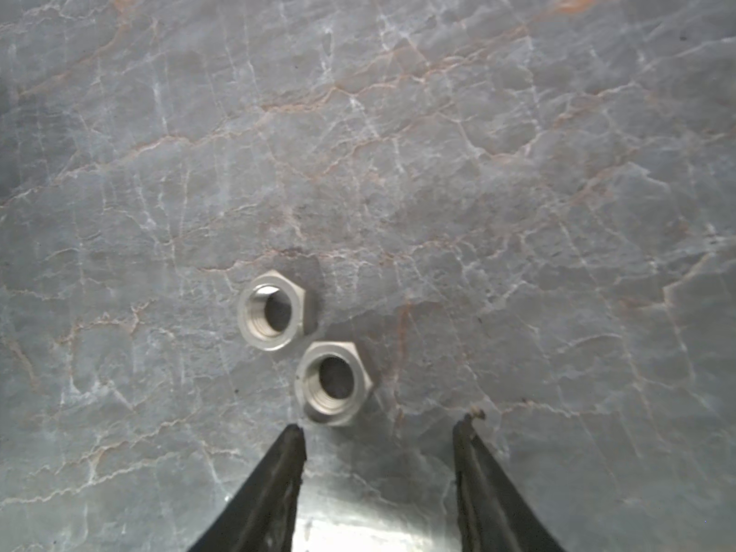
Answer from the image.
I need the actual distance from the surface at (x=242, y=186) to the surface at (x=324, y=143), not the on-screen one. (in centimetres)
Approximately 3.7 centimetres.
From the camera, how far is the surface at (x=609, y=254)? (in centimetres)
I'd estimate 9.7 centimetres.
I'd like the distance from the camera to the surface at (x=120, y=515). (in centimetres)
Roughly 12.5 centimetres from the viewpoint.
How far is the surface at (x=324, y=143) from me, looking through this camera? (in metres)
It's 0.121 metres away.
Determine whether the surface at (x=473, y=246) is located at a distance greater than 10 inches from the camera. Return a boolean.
false
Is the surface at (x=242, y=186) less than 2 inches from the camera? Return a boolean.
false
